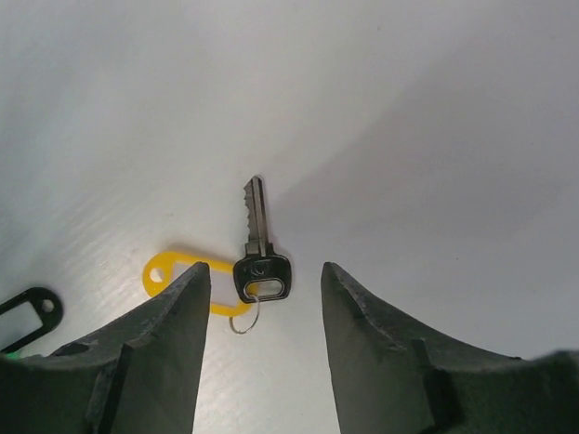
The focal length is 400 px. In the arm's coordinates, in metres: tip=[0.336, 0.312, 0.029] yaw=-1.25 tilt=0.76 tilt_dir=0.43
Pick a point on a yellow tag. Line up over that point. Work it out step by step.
Yellow tag: at (168, 264)
Where the gripper would land: (269, 258)
Error right in the image ≈ -0.045 m
Error up in the image ≈ -0.004 m
Image right, in the arm's axes = (cos(yaw), sin(yaw)) = (cos(-1.25), sin(-1.25)) = (0.315, -0.949)
Image up, in the arm's axes = (-sin(yaw), cos(yaw)) = (0.949, 0.315)
Move = error right × image right + error up × image up = -0.045 × (0.315, -0.949) + (-0.004) × (0.949, 0.315) = (-0.018, 0.041) m
Target = tip + move = (0.336, 0.312) + (-0.018, 0.041) = (0.318, 0.353) m
Length of the move = √((-0.018)² + 0.041²) = 0.045 m
Lined up before the move (within 0.02 m)? 0.045 ≥ 0.02, so no
